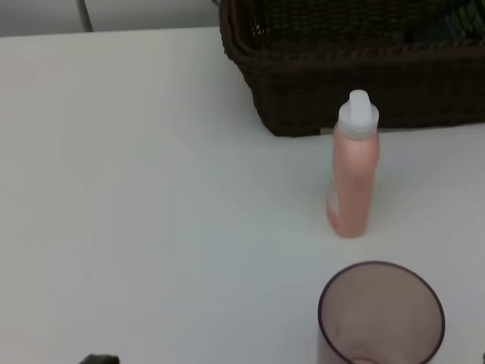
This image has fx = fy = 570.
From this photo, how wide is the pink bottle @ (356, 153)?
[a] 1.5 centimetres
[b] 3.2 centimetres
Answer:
b
